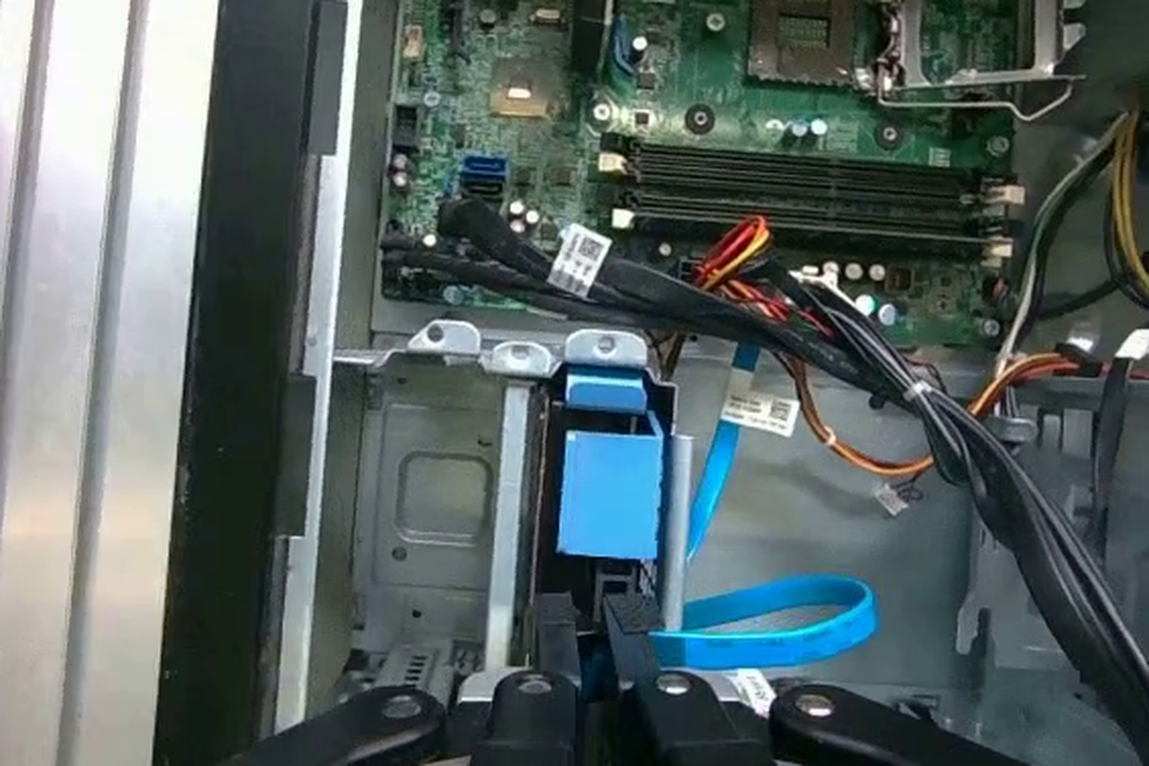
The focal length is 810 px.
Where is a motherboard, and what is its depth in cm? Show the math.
Pixel: (676, 29)
Edges: (399, 35), (1019, 90)
Apparent size = √((1019 - 399)² + (90 - 35)²) = 622 px
Actual size ≈ 23.9 cm
Distance from the camera = focal length × actual size / apparent size = 810 × 23.9 / 622 = 31.1 cm
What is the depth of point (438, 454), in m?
0.326
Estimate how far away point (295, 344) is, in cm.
15.9
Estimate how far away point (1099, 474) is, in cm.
23.9
